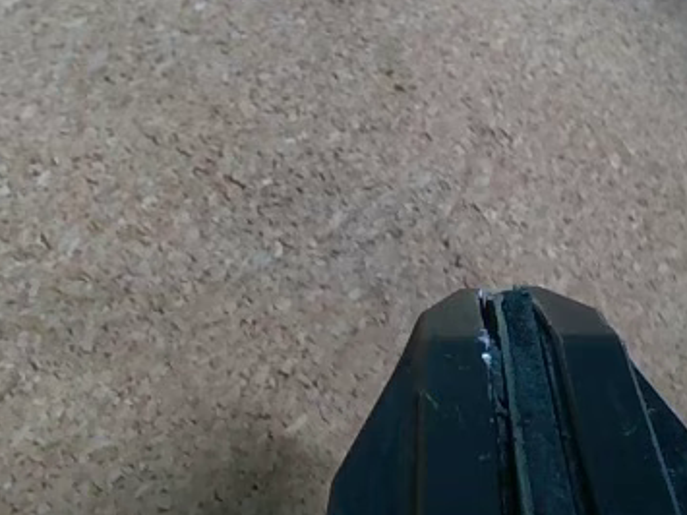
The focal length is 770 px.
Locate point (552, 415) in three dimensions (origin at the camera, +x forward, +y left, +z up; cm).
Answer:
(6.7, -1.9, -1.4)

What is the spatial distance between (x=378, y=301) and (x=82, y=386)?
0.054 meters

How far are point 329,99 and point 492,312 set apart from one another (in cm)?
10.3

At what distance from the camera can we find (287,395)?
0.136m

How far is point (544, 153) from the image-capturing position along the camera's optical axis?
6.99 inches

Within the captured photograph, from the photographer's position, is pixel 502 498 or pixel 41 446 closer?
pixel 502 498

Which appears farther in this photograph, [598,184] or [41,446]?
[598,184]

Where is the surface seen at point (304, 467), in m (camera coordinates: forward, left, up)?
(0.130, 0.006, -0.035)

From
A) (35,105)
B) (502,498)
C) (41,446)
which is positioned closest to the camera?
(502,498)

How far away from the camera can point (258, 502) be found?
0.126 m

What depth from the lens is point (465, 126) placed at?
0.177 metres

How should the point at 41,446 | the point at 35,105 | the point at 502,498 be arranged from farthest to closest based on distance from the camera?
1. the point at 35,105
2. the point at 41,446
3. the point at 502,498

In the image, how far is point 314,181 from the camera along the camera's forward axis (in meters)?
0.161

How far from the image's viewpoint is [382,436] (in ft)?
0.230

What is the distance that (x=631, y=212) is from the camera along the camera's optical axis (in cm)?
17.3

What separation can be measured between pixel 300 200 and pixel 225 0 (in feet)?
0.193

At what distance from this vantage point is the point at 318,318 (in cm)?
14.5

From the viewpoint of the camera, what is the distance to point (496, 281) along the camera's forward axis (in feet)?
0.513

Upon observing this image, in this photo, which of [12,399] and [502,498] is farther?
[12,399]

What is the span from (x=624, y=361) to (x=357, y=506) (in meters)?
0.029

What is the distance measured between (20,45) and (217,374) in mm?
85

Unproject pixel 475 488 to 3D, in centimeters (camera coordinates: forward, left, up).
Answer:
(5.9, -1.0, -1.8)

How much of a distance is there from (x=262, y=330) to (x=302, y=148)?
0.144 feet
